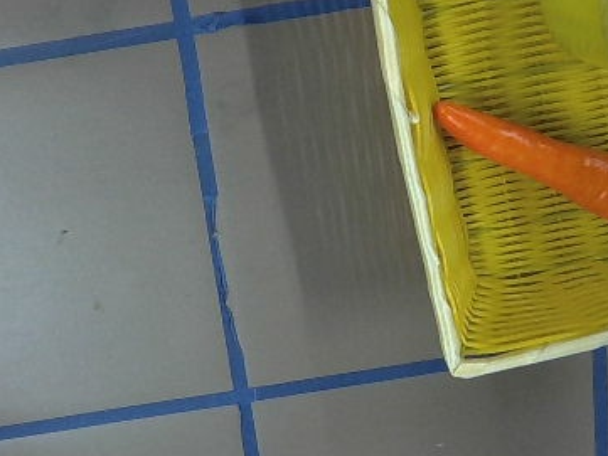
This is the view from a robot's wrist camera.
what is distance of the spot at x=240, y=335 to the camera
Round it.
20 in.
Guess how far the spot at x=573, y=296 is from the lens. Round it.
19 in.
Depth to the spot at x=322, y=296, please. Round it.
20 in.
